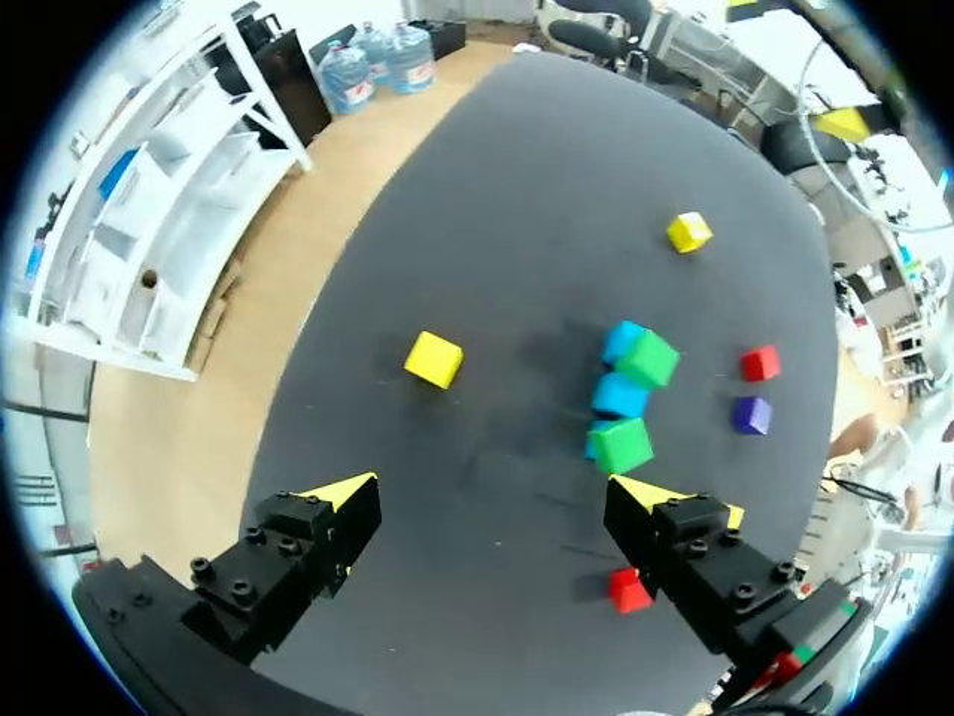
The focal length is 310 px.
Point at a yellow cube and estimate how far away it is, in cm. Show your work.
Location: (436, 358)
Edge pixels: (412, 348), (457, 370)
Size in the image = sqrt((457 - 412)**2 + (370 - 348)**2) = 50 px
Physical size ~ 3.6 cm
Distance from the camera = focal length * physical size / size in the image = 310 * 3.6 / 50 = 22.3 cm
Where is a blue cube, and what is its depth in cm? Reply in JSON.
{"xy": [750, 410], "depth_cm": 22.3}
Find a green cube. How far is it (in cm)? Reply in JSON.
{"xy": [620, 446], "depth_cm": 18.3}
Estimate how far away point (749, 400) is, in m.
0.231
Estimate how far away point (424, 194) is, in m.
0.274
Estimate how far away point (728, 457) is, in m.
0.240
